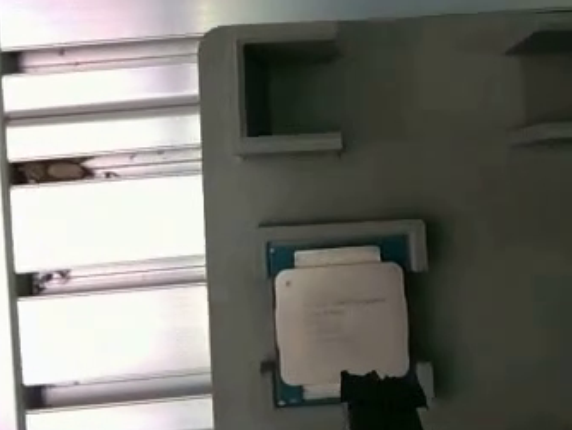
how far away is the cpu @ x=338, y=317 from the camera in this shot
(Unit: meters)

Close to 0.226 meters.

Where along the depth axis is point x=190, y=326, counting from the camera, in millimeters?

Close to 250 millimeters.

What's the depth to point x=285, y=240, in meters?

It's 0.229 meters away.

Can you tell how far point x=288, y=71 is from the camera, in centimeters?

Approximately 23.7 centimeters.

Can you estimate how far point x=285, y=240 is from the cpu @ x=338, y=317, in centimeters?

They're about 3.1 centimeters apart.

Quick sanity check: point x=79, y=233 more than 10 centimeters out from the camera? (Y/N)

Y

